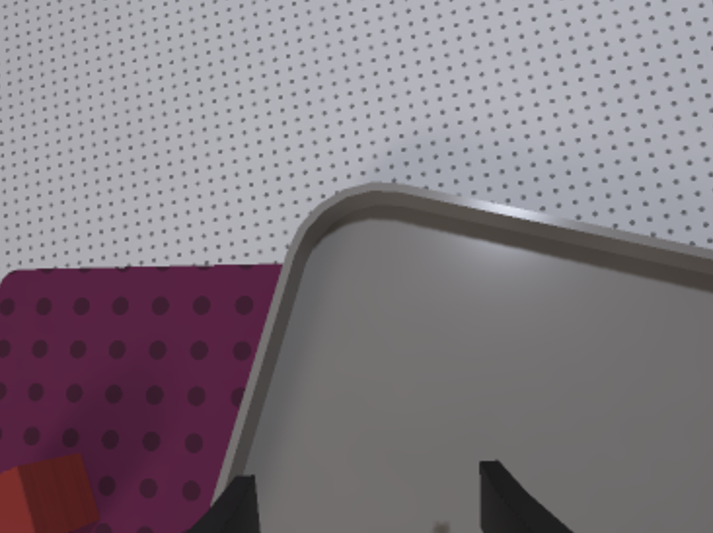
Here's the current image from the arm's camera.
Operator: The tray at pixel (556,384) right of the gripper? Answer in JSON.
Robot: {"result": true}
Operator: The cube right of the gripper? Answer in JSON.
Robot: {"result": false}
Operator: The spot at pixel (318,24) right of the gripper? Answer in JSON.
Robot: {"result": false}
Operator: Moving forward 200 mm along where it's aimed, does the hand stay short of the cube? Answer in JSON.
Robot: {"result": false}
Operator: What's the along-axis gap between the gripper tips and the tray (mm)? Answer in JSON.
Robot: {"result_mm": 76}
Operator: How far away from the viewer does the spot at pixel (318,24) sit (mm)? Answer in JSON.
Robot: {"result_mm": 265}
